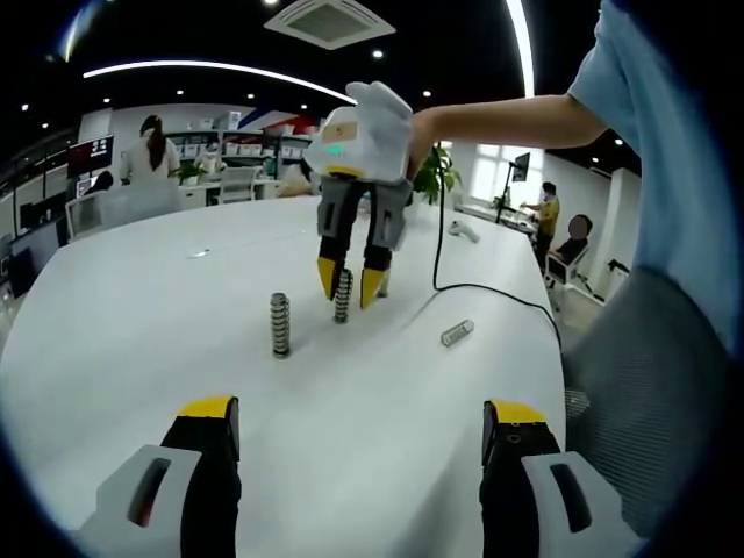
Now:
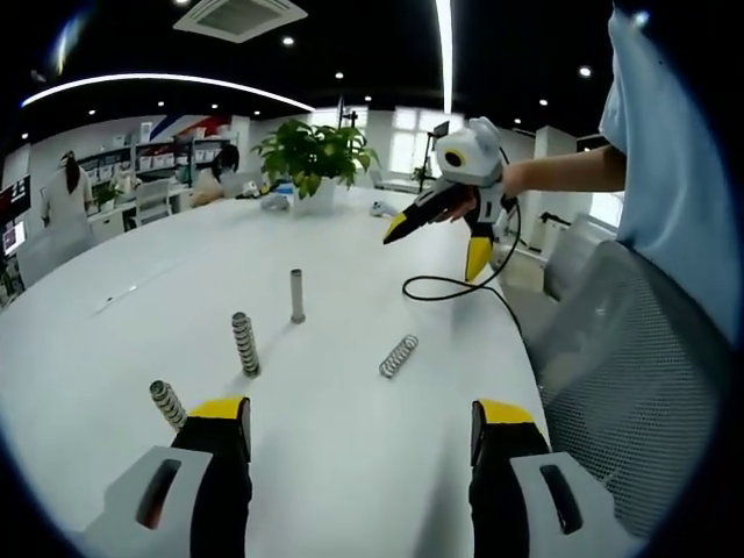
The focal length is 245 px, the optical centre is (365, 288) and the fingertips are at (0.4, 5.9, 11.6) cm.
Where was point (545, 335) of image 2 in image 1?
[579, 349]
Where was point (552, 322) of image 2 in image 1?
[586, 339]
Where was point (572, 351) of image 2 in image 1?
[599, 366]
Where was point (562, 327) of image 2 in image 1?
[593, 343]
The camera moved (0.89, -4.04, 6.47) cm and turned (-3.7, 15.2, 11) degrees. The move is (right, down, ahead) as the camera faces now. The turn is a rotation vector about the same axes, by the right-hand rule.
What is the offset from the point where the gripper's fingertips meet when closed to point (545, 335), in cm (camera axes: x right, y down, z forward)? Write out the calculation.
Same point in image 1: (579, 349)
Lens distortion: too large to triangulate
Estimated depth ≈ 23.0 cm
Right of the camera ≈ 21.4 cm
Down from the camera ≈ 5.5 cm
From the fingertips = (right, down, depth) - fingertips = (21.4, 5.5, 23.0) - (0.4, 5.9, 11.6) = (21.0, -0.4, 11.4) cm
Between the fingers? no
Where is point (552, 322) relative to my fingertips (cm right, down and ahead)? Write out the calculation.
Same point in image 1: (586, 339)
Lens distortion: too large to triangulate
Estimated depth ≈ 22.5 cm
Right of the camera ≈ 22.0 cm
Down from the camera ≈ 4.0 cm
From the fingertips = (right, down, depth) - fingertips = (22.0, 4.0, 22.5) - (0.4, 5.9, 11.6) = (21.6, -1.9, 10.9) cm
Between the fingers? no
